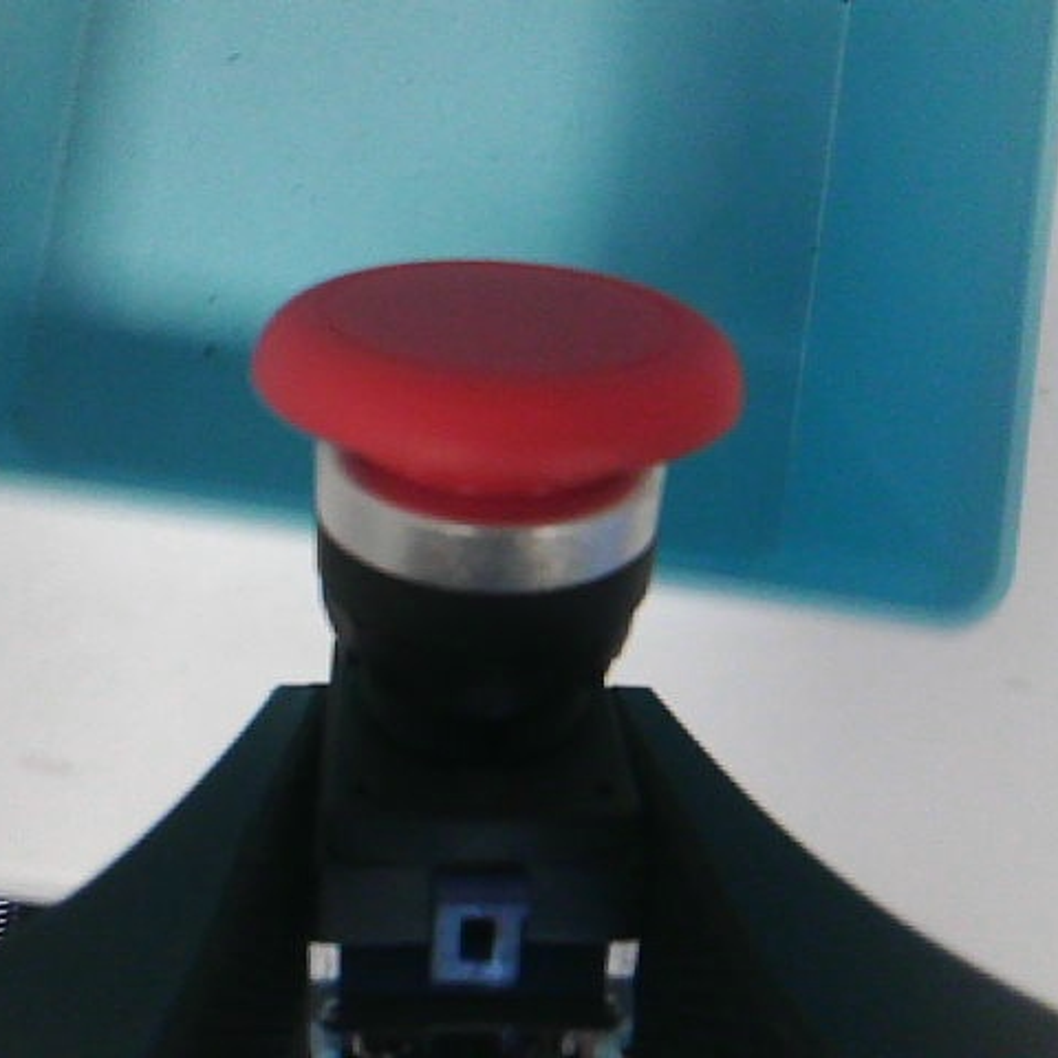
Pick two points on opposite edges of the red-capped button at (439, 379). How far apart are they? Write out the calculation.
Actual size ≈ 4.1 cm
Edges: (256, 379), (741, 379)
Apparent size = 741 - 256 = 485 px
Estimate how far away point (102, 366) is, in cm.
30.0
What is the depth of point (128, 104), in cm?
30.5
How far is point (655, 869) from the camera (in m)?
0.09
